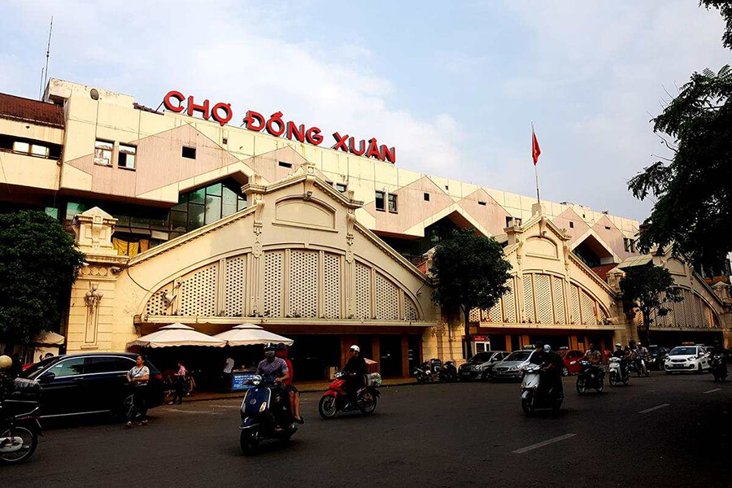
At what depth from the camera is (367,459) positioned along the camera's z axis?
316 inches

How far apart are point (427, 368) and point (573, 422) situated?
17.0 metres

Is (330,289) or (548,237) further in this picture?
(548,237)

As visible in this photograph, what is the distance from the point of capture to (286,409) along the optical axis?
372 inches

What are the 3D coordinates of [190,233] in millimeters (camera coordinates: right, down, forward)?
(-7968, -462, 24828)

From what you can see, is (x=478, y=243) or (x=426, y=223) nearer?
(x=478, y=243)

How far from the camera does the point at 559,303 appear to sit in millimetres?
39469

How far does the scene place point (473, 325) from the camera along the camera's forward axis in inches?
1324

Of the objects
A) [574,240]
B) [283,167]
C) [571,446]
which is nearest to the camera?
[571,446]

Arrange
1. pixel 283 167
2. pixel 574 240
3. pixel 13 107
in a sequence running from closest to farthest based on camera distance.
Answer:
1. pixel 13 107
2. pixel 283 167
3. pixel 574 240

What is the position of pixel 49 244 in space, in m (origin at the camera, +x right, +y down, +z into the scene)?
(-11.25, 0.01, 19.39)

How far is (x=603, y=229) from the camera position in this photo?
179ft

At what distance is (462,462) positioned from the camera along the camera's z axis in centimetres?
767

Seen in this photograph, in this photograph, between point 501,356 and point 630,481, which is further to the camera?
point 501,356

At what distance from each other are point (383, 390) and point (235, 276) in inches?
351

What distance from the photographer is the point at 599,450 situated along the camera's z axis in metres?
8.23

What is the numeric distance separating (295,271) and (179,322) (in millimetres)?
6485

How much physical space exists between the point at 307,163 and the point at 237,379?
1206cm

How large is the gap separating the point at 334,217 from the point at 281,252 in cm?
379

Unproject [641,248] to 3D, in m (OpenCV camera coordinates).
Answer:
(5.58, 0.09, 11.07)

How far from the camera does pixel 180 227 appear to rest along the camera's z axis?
1291 inches

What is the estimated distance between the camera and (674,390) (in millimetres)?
18078

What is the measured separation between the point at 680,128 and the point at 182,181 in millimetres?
26664
